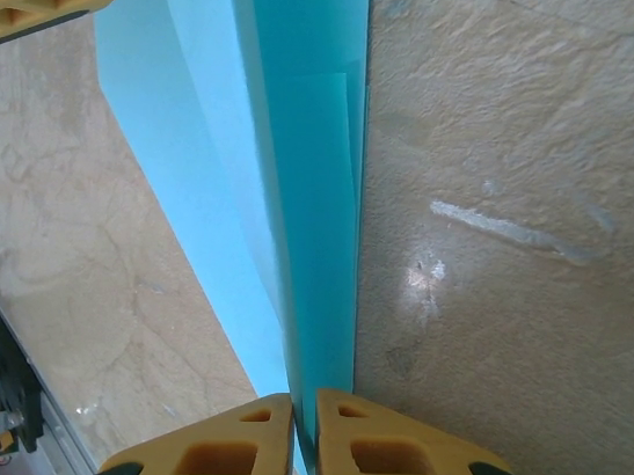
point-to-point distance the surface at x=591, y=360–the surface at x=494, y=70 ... 4.4 cm.
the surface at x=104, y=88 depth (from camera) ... 15.0 cm.
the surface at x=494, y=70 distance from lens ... 6.7 cm.
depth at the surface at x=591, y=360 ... 6.5 cm.
